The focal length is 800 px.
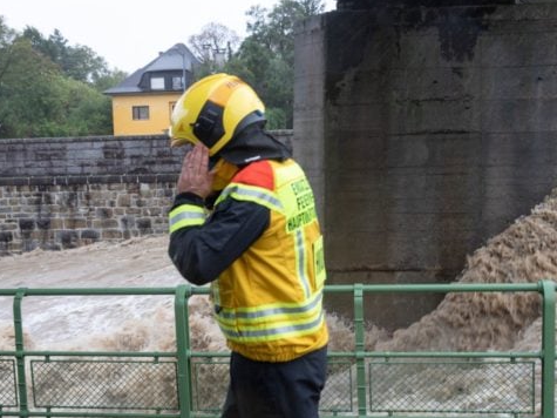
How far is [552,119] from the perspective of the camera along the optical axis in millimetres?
10147

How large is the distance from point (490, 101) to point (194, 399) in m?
6.85

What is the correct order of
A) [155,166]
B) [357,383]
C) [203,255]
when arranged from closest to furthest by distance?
[203,255]
[357,383]
[155,166]

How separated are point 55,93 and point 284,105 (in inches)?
659

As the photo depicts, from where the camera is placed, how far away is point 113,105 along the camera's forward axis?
58734 millimetres

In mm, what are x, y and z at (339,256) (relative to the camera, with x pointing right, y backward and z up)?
(833, -10940, -649)

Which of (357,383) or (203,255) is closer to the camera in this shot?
(203,255)

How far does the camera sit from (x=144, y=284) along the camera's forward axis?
660 inches

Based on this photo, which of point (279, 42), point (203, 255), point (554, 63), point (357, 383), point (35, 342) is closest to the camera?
point (203, 255)

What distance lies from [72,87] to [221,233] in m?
64.2

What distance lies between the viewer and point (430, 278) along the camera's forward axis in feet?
34.8

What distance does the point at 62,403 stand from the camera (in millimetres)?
5097

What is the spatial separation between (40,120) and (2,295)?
5055 cm

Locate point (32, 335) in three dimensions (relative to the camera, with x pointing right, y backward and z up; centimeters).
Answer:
(-426, -1409, -218)

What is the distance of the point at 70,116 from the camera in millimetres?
60641

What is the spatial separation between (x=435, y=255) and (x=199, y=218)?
7.93 m

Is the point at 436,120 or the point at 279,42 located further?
the point at 279,42

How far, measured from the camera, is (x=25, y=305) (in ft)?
52.8

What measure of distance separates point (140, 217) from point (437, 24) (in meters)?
13.3

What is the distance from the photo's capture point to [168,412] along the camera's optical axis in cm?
485

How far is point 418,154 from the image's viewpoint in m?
10.6

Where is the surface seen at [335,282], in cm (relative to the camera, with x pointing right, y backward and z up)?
(79, -1096, -100)

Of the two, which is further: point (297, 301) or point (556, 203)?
point (556, 203)
